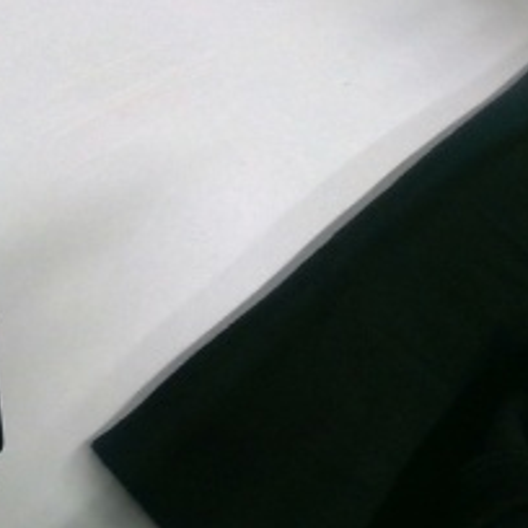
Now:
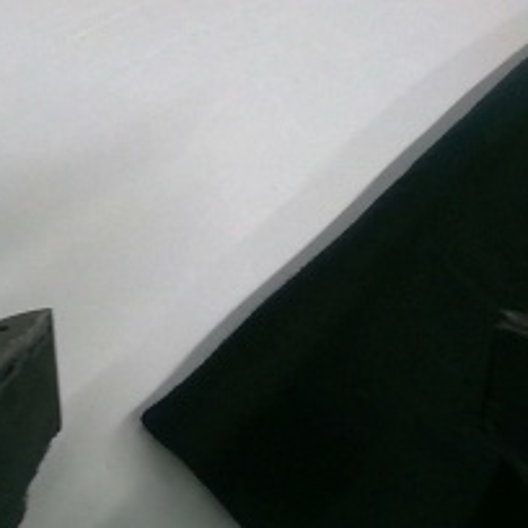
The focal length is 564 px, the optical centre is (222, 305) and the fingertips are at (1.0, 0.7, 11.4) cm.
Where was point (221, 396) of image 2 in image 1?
[158, 430]
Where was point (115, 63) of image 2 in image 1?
[83, 154]
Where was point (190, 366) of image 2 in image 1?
[133, 404]
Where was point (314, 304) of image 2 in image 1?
[239, 354]
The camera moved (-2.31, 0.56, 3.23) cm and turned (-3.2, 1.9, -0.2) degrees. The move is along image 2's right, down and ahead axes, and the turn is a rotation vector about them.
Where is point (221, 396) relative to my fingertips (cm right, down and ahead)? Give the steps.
Match in image 1: (158, 430)
Lens distortion: small
Without the rotation = (158, 430) rotated by (3.2, -1.9, 0.2) degrees = (139, 398)
Parallax in x = 139 - 221 = -82 px
Pixels from centre = 139 - 222 = -83 px
Depth = (focal length · move right - pixels from centre · move ahead) / parallax = (564 · (-2.31) - (-83) · 3.23) / (-82) = (-1302.84 - (-268.09)) / (-82) = -1034.75 / (-82) = 12.6 cm
Right of the camera = (x - centre x) · depth / focal length = (221 - 222) · 12.6 / 564 = 0.0 cm
Down from the camera = (y - centre y) · depth / focal length = (396 - 305) · 12.6 / 564 = 2.0 cm
Offset = (right, down, depth) - fingertips = (0.0, 2.0, 12.6) - (1.0, 0.7, 11.4) = (-1.0, 1.3, 1.2) cm
Between the fingers? maybe
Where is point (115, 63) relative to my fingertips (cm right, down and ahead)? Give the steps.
Match in image 1: (83, 154)
Lens distortion: small
Without the rotation = (83, 154) rotated by (3.2, -1.9, 0.2) degrees = (61, 118)
Parallax in y = 118 - 63 = 55 px
Pixels from centre = 118 - 305 = -187 px
Depth = (focal length · move down - pixels from centre · move ahead) / parallax = (564 · 0.56 - (-187) · 3.23) / 55 = (315.84 - (-604.01)) / 55 = 919.85 / 55 = 16.7 cm
Right of the camera = (x - centre x) · depth / focal length = (115 - 222) · 16.7 / 564 = -3.2 cm
Down from the camera = (y - centre y) · depth / focal length = (63 - 305) · 16.7 / 564 = -7.2 cm
Offset = (right, down, depth) - fingertips = (-3.2, -7.2, 16.7) - (1.0, 0.7, 11.4) = (-4.2, -7.9, 5.3) cm
Between the fingers? no
